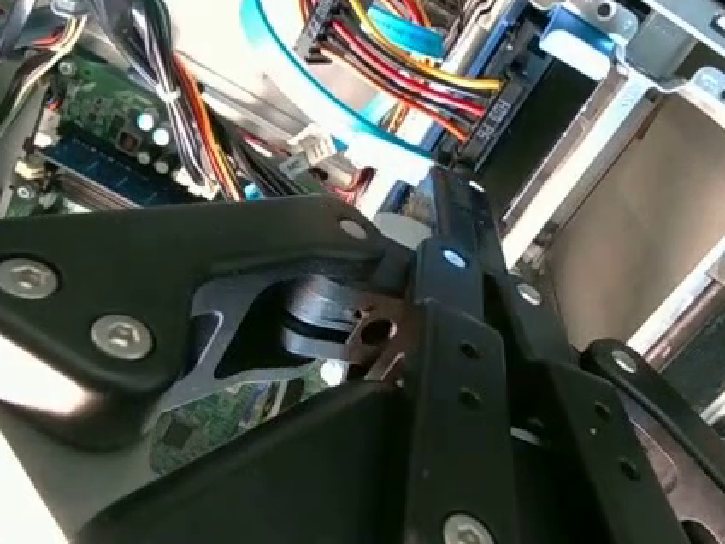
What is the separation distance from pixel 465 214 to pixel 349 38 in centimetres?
5.4

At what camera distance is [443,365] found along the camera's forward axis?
8.7 cm

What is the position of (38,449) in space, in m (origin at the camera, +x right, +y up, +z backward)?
(-0.033, -0.018, -0.071)

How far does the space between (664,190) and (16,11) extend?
247mm

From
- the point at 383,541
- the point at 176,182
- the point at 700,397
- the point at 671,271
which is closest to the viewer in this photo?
the point at 383,541

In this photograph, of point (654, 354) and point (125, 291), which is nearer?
point (125, 291)

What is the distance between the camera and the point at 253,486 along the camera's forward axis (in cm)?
6.9

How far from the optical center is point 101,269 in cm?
8.2

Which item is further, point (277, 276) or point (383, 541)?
point (277, 276)

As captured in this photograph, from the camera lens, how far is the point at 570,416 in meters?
0.089

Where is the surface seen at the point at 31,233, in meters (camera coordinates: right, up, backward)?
(-0.039, 0.005, -0.082)

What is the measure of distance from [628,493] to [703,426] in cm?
4.0

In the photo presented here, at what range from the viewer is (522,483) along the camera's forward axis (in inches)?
3.31

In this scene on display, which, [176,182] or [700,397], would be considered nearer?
[700,397]

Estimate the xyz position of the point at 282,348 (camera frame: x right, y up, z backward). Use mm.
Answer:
(-13, -13, -117)

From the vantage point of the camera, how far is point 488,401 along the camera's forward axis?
0.084m

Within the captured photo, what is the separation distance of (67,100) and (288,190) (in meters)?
0.130

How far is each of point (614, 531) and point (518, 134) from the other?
11.7 cm

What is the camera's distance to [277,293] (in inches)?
4.39

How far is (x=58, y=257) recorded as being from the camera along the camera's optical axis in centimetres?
8.1

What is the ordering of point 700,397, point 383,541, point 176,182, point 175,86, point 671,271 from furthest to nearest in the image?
point 176,182 > point 175,86 > point 671,271 > point 700,397 > point 383,541

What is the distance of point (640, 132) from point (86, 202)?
0.890ft

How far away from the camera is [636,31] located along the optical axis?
15.3 cm
